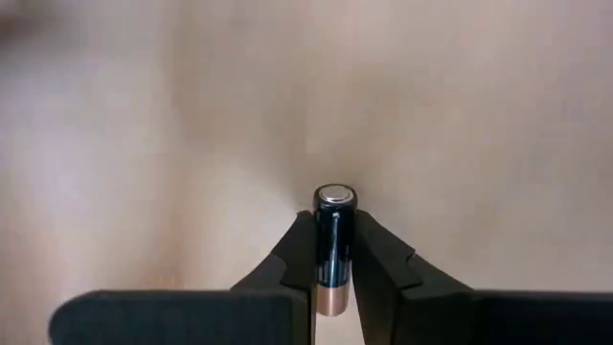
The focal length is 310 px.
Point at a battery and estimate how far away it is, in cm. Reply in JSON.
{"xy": [335, 197], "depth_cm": 9.6}
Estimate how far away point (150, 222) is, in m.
0.119
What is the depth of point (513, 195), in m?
0.117
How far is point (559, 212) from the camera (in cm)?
12.1
